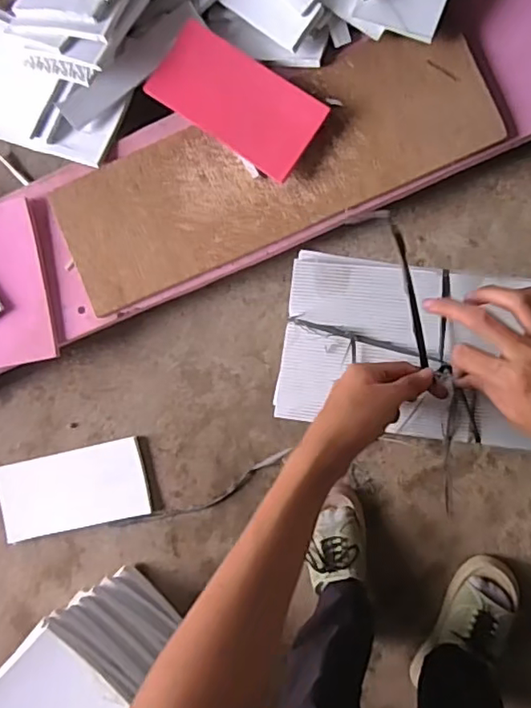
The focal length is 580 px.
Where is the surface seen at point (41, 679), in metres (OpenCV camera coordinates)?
(-0.311, 0.455, 0.848)

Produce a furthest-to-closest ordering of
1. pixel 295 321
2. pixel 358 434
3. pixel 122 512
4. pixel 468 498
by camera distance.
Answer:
1. pixel 122 512
2. pixel 468 498
3. pixel 295 321
4. pixel 358 434

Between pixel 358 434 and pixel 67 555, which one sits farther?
pixel 67 555

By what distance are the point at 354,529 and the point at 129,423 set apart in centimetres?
42.8

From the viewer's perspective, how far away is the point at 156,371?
102.3 centimetres

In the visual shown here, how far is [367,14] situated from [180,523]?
0.864 m

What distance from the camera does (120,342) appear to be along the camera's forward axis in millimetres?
1037

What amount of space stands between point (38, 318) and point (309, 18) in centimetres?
63.5

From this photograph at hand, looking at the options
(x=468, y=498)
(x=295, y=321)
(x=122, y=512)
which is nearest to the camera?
(x=295, y=321)

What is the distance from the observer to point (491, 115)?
0.810m

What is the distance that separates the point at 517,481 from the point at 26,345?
0.834 m

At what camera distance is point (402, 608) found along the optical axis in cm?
95.9

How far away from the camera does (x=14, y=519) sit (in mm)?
1061

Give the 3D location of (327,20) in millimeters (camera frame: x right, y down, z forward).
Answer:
(96, -508, 854)

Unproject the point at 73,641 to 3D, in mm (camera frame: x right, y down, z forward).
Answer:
(-276, 416, 872)

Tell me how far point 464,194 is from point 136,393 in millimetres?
646

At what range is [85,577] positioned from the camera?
3.459 ft

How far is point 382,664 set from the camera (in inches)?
39.02

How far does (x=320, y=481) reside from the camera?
1.210ft

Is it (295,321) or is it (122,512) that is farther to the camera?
(122,512)

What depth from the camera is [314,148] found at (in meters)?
0.866

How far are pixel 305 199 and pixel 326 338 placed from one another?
456 millimetres

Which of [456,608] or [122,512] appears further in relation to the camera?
[122,512]
